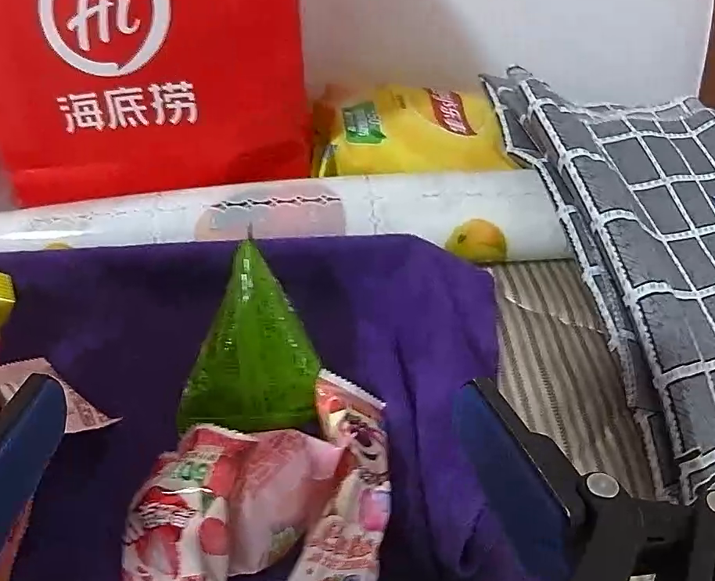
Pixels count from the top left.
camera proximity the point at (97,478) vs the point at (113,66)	the point at (97,478)
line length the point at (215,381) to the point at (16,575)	0.127 meters
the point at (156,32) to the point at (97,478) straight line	0.233 meters
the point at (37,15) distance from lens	0.200 meters
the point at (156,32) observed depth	0.221 meters
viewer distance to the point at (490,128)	0.340 meters
